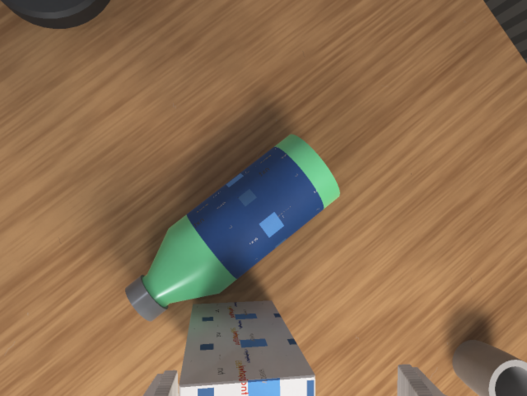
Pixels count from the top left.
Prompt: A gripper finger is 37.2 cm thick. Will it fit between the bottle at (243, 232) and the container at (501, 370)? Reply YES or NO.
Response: NO

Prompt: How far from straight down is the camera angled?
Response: 8 deg

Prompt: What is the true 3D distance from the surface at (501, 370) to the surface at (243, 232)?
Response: 22.0 cm

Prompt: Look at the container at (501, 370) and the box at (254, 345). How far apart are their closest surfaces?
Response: 15.7 cm

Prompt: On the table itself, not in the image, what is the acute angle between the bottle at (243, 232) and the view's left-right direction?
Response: 38 deg

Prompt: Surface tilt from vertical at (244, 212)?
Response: 75 deg

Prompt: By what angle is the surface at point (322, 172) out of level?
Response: 8 deg

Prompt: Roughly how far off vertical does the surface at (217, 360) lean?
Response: 0 deg

